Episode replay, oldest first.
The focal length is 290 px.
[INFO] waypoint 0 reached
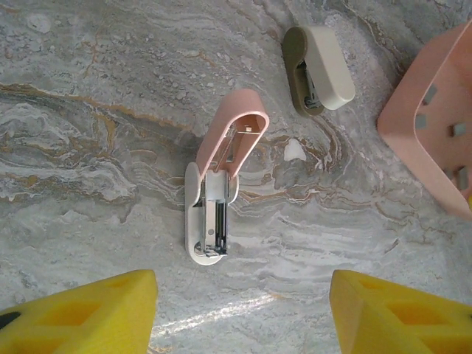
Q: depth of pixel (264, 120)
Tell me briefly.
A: It's 13.9 cm away.
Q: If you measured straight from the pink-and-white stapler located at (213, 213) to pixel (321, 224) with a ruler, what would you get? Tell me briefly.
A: Around 10.7 cm, point to point.
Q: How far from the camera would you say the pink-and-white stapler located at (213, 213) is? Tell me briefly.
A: It's roughly 17.8 cm from the lens.
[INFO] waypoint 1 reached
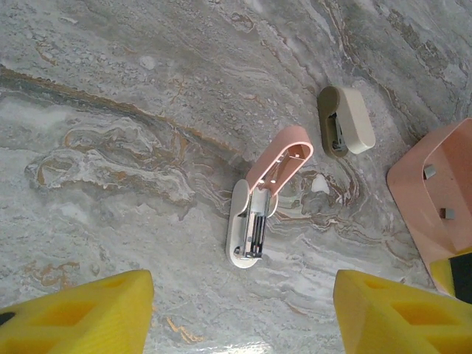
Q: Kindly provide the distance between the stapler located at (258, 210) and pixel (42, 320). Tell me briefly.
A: It comes to 16.5 cm.
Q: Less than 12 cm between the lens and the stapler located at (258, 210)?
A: no
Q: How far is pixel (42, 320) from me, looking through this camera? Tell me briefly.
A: 6.3 cm from the camera.
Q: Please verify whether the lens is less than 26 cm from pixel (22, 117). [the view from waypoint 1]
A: yes
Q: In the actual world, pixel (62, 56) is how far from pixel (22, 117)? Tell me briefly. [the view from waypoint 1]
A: About 4.7 cm, straight-line.
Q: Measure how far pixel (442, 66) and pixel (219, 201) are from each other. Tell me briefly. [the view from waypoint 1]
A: approx 36.8 cm
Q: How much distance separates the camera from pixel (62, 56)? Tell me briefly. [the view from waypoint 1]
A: The depth is 18.5 cm.
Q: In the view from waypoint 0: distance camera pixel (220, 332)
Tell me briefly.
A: Around 20.0 cm.
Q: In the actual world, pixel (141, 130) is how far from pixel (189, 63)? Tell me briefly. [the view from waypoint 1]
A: It comes to 6.6 cm.
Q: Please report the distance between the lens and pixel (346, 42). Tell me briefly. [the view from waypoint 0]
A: It's 25.6 cm away.
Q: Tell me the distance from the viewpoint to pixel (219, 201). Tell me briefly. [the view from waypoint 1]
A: I'd estimate 22.5 cm.
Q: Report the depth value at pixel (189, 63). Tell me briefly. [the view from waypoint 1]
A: Close to 22.4 cm.
